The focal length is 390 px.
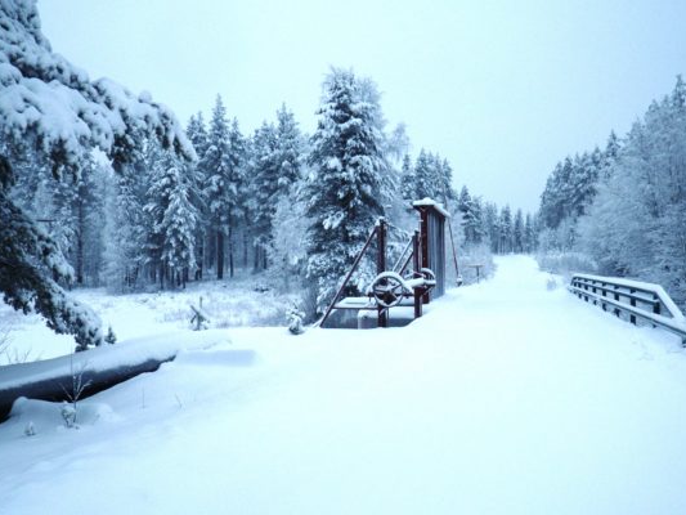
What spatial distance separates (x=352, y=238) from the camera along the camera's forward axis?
52.1 feet

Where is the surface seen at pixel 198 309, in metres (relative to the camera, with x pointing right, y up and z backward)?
(-2.82, -1.02, -7.66)

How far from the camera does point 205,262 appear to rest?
45466 millimetres

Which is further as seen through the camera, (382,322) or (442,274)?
(442,274)

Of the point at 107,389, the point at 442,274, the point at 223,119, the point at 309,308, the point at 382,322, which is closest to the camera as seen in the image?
the point at 107,389

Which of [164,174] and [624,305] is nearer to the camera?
[624,305]

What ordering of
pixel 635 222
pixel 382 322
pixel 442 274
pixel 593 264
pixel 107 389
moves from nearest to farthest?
pixel 107 389, pixel 382 322, pixel 442 274, pixel 635 222, pixel 593 264

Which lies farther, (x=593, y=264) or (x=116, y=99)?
(x=593, y=264)

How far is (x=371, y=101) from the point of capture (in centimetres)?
1773

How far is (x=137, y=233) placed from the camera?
35009 millimetres

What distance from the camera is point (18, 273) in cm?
444

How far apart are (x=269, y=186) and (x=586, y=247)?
2957 centimetres

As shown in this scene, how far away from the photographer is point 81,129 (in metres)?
3.27

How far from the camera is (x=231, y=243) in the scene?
41.2m

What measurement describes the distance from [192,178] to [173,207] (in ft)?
14.2

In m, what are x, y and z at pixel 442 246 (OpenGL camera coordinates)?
(3.33, 0.37, -12.84)

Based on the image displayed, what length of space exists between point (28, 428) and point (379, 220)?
7658 millimetres

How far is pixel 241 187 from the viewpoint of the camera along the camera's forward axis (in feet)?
129

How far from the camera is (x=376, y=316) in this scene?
36.0 ft

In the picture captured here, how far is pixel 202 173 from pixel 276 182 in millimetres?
6974

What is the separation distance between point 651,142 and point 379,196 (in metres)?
18.7

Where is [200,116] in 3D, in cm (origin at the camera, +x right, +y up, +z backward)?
(-1471, 1454, -4029)

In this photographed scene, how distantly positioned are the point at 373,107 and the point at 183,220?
21.2 meters
